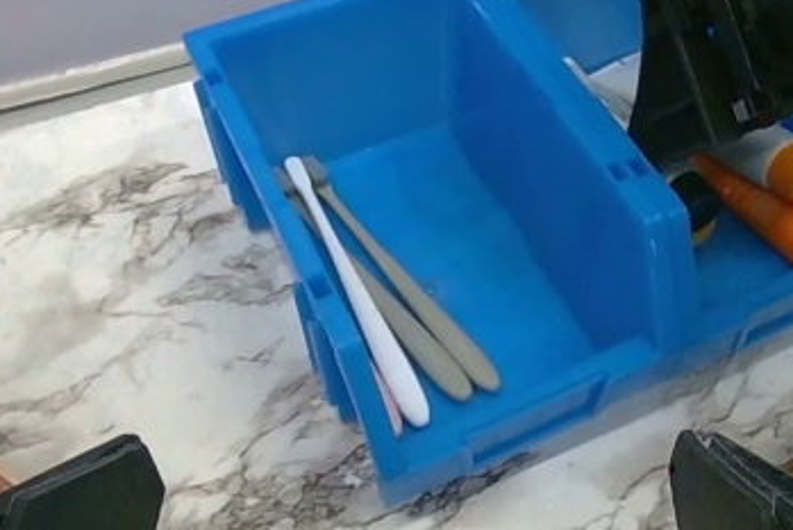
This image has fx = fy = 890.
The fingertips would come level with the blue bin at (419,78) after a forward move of 37 centimetres.
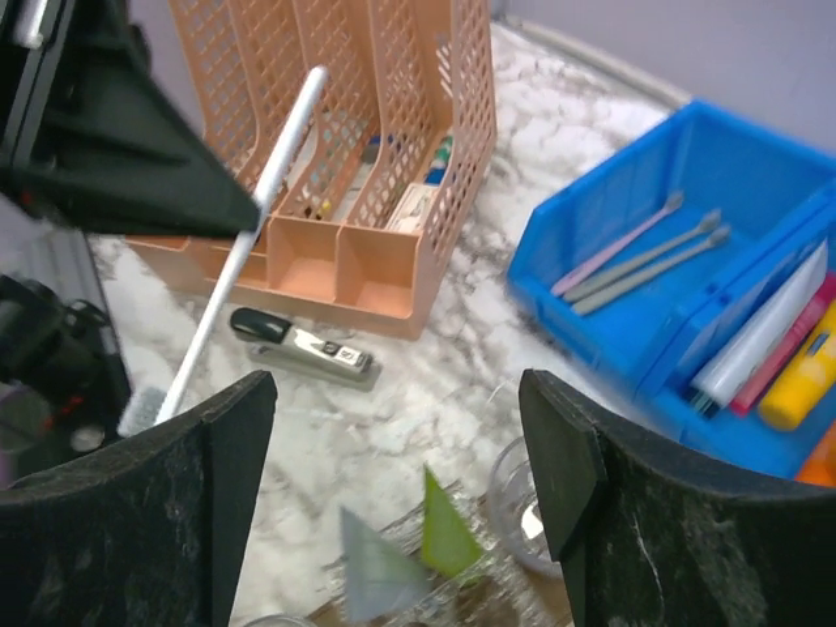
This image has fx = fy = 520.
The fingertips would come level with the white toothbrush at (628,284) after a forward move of 25 centimetres.
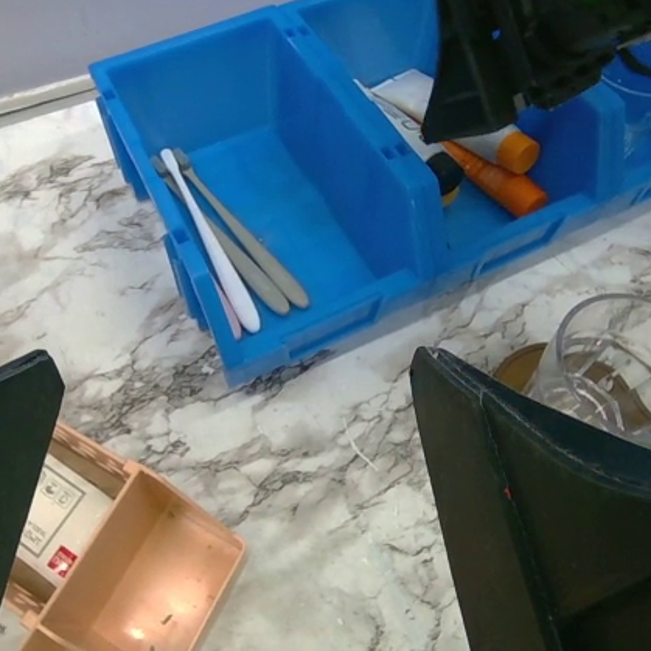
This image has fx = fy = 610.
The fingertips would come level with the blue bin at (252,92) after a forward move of 37 centimetres.
